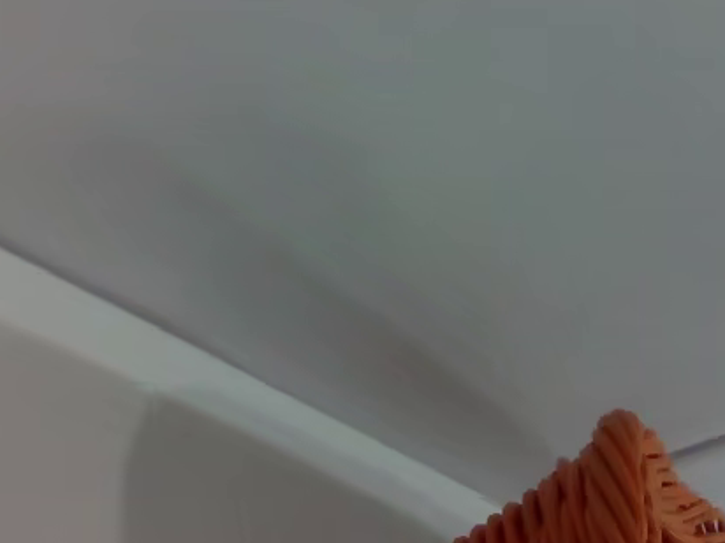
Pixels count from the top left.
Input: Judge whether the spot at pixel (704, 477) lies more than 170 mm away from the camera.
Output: yes
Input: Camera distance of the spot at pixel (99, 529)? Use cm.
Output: approximately 27.1 cm
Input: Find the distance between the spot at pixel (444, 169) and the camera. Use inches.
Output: approximately 10.7 in
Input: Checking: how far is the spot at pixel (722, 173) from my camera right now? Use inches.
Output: approximately 11.0 in
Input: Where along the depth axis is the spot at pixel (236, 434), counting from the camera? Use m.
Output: approximately 0.326 m
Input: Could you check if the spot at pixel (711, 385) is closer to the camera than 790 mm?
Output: yes
